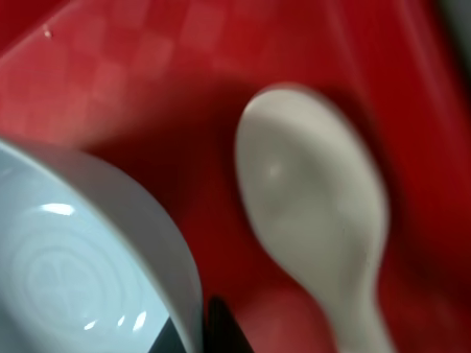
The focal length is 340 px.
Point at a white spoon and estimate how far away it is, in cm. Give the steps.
Position in the image: (309, 178)
Edge pixels: (269, 253), (388, 213)
Size in pixels = sqrt((388 - 269)^2 + (253 - 213)^2) = 126 px
Real size: about 3.3 cm
Depth = focal length * real size / size in pixels = 340 * 3.3 / 126 = 8.9 cm
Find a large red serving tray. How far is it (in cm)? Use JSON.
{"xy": [121, 78], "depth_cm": 11.2}
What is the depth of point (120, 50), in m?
0.111
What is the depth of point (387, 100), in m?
0.084
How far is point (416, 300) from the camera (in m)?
0.091
